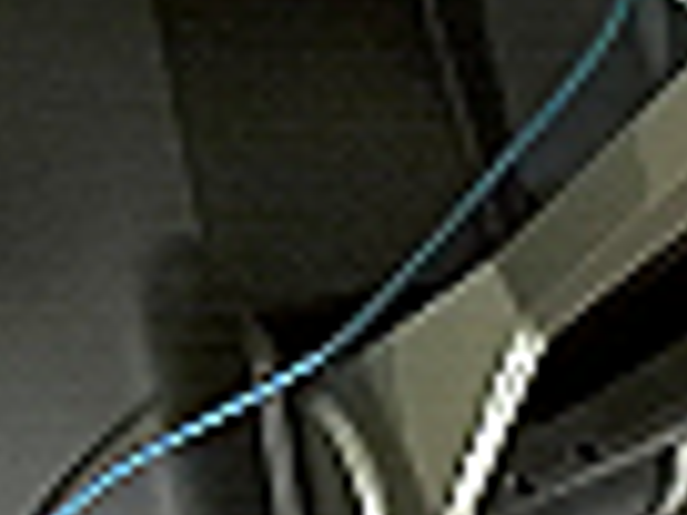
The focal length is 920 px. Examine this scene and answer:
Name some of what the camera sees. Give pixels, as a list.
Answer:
- thin blue cable (338, 338)

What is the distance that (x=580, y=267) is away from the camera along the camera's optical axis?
288mm

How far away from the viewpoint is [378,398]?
35.4 cm

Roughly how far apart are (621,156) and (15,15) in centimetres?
26.5

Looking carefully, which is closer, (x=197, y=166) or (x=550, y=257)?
(x=550, y=257)

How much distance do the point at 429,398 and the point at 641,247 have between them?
11.6cm

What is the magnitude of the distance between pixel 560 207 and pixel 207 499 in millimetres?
199

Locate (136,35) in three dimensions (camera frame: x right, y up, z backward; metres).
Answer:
(-0.089, 0.097, -0.411)

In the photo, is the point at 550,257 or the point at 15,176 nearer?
the point at 550,257

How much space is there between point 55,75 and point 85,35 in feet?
0.074

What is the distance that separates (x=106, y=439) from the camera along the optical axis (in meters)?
0.385

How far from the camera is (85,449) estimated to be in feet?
1.252

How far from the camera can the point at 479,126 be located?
53.0 centimetres

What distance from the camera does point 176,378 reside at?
398 mm

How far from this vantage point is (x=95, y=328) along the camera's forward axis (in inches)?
15.32

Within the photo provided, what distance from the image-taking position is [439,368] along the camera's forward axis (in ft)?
1.113

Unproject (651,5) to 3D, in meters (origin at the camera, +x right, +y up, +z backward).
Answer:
(0.200, 0.164, -0.581)

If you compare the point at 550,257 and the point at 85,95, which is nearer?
the point at 550,257
